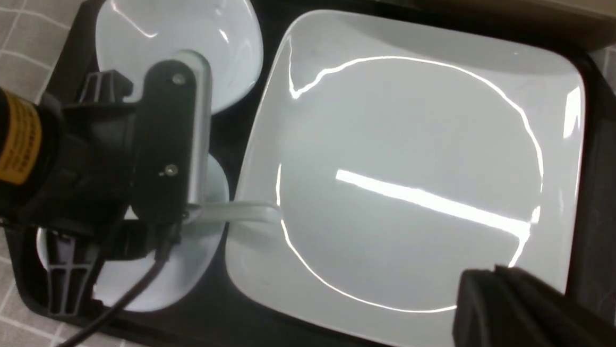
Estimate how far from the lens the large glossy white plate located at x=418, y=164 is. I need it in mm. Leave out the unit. 365
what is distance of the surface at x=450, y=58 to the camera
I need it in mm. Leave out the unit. 381
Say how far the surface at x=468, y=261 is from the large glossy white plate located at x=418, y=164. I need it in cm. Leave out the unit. 7.9
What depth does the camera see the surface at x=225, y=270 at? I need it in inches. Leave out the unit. 14.1
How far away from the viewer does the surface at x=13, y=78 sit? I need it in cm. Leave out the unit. 40.6
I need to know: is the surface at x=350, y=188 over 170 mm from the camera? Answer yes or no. yes
